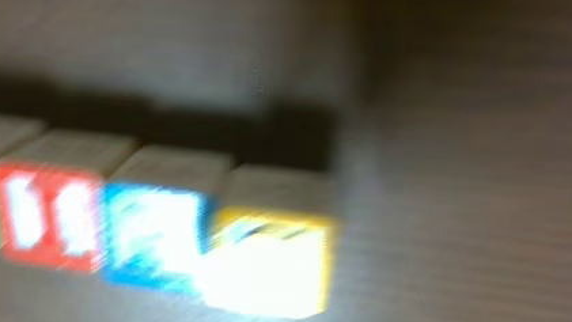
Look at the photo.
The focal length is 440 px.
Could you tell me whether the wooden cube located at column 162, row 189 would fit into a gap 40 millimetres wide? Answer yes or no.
Yes
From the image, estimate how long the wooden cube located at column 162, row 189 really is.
42 millimetres
